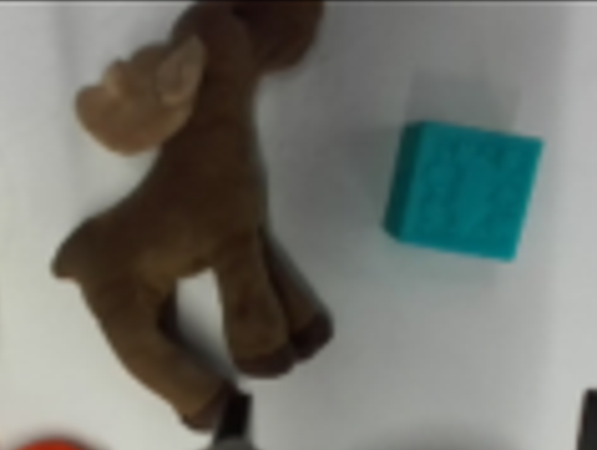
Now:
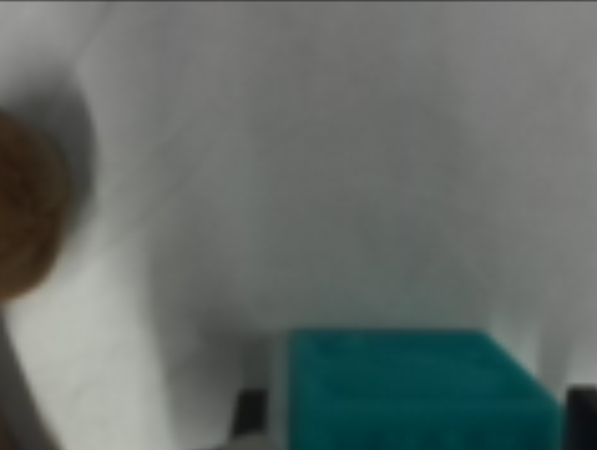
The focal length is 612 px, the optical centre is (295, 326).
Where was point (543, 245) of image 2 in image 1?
[538, 99]
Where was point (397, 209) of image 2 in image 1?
[468, 68]
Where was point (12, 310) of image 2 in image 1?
[260, 90]
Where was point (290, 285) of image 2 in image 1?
[407, 100]
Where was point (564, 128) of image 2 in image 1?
[556, 39]
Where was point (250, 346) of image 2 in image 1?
[380, 130]
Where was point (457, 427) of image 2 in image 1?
[493, 143]
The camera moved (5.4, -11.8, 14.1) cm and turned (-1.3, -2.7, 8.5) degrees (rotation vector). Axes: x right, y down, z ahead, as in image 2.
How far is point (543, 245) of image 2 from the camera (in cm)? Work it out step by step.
Same point in image 1: (538, 99)
Lens distortion: small
Corrected for the turn = (538, 99) rotated by (1.3, 2.7, -8.5) degrees = (536, 42)
Shift in y = 42 − 245 = -203 px
Pixels from centre = 42 − 326 = -284 px
Depth = (focal length × move down − pixels from centre × move ahead) / shift = (612 × (-11.8) − (-284) × 14.1) / (-203) = (-7221.6 − (-4004.4)) / (-203) = -3217.2 / (-203) = 15.8 cm
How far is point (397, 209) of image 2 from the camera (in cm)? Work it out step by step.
Same point in image 1: (468, 68)
Lens distortion: small
Corrected for the turn = (468, 68) rotated by (1.3, 2.7, -8.5) degrees = (459, 22)
Shift in y = 22 − 209 = -187 px
Pixels from centre = 22 − 326 = -304 px
Depth = (focal length × move down − pixels from centre × move ahead) / shift = (612 × (-11.8) − (-304) × 14.1) / (-187) = (-7221.6 − (-4286.4)) / (-187) = -2935.2 / (-187) = 15.7 cm
